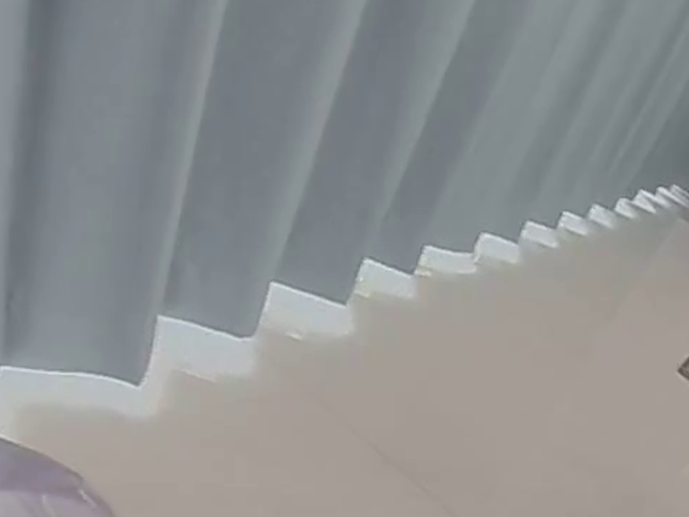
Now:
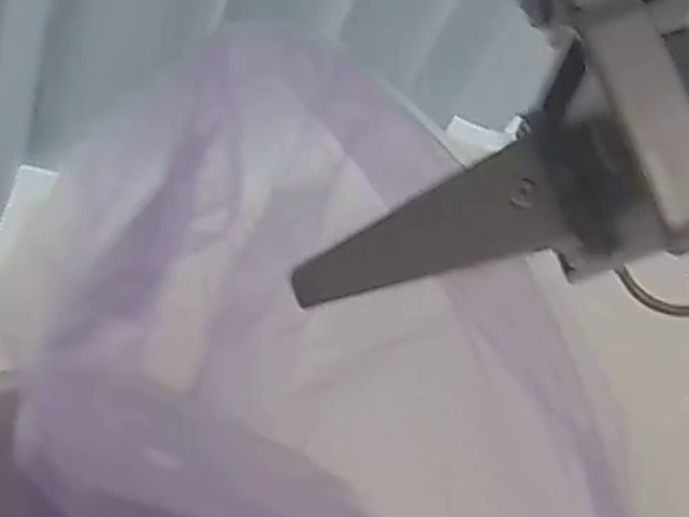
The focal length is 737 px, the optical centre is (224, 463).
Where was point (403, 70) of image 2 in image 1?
[369, 215]
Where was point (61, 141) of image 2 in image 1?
[31, 341]
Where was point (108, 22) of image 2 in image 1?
[72, 220]
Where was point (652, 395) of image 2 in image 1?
[661, 499]
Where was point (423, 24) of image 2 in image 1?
[384, 168]
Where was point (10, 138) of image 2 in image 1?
out of view
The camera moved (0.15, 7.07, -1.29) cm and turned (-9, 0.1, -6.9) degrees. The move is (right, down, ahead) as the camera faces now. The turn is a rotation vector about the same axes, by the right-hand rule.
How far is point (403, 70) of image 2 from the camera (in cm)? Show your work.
In image 1: (369, 215)
Lens distortion: too large to triangulate
Depth by eye ≈ 85.7 cm
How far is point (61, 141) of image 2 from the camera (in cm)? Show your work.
In image 1: (31, 341)
Lens distortion: too large to triangulate
Depth by eye ≈ 69.9 cm
